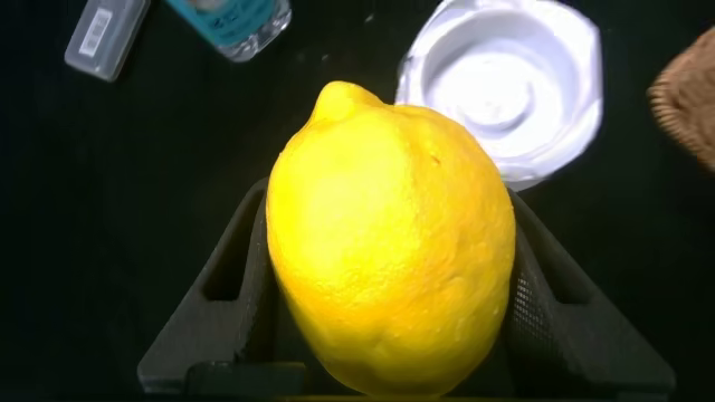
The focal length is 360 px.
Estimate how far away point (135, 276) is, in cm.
23.9
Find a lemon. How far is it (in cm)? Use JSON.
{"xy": [391, 212], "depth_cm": 7.6}
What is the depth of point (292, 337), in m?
0.218
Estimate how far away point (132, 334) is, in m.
0.234
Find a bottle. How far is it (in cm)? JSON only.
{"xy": [239, 24], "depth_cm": 20.8}
